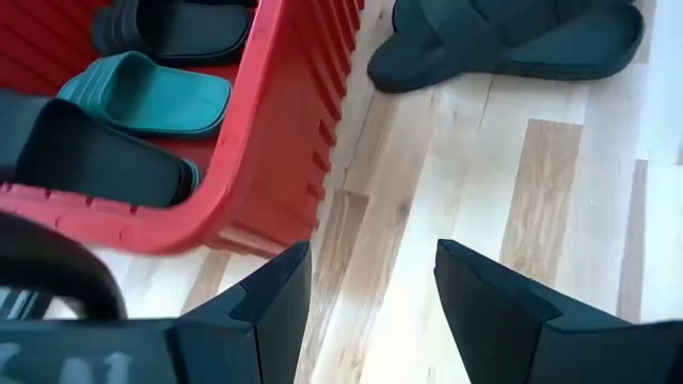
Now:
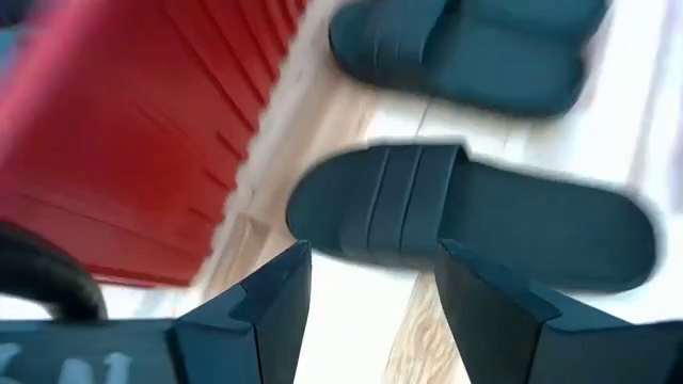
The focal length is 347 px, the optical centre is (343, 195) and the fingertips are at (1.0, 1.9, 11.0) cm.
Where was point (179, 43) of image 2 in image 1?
[302, 47]
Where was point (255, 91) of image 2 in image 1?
[337, 82]
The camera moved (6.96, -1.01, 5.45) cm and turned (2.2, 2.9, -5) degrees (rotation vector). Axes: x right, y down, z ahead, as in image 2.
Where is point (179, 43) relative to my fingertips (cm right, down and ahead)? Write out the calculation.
Same point in image 1: (302, 47)
Lens distortion: small
With the camera's turn undone = (302, 47) rotated by (-2.2, -2.9, 5) degrees = (297, 58)
Disparity in x = 297 - 179 = 118 px
Pixels from centre = 297 - 343 = -46 px
Depth = (focal length × move right - pixels from centre × move ahead) / disparity = (347 × 6.96 - (-46) × 5.45) / 118 = (2415.12 - (-250.7)) / 118 = 2665.82 / 118 = 22.6 cm
Right of the camera ≈ -10.8 cm
Down from the camera ≈ -10.0 cm
From the fingertips = (right, down, depth) - fingertips = (-10.8, -10.0, 22.6) - (1.0, 1.9, 11.0) = (-11.8, -11.9, 11.6) cm
Between the fingers? no
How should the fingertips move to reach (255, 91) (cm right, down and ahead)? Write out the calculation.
Same point in image 1: (337, 82)
Lens distortion: small
With the camera's turn undone = (337, 82) rotated by (-2.2, -2.9, 5) degrees = (329, 96)
Disparity in x = 329 - 255 = 74 px
Pixels from centre = 329 - 343 = -14 px
Depth = (focal length × move right - pixels from centre × move ahead) / disparity = (347 × 6.96 - (-14) × 5.45) / 74 = (2415.12 - (-76.3)) / 74 = 2491.42 / 74 = 33.7 cm
Right of the camera = (x - centre x) × depth / focal length = (255 - 343) × 33.7 / 347 = -8.5 cm
Down from the camera = (y - centre y) × depth / focal length = (91 - 195) × 33.7 / 347 = -10.1 cm
From the fingertips = (right, down, depth) - fingertips = (-8.5, -10.1, 33.7) - (1.0, 1.9, 11.0) = (-9.5, -12.0, 22.7) cm
Between the fingers? no
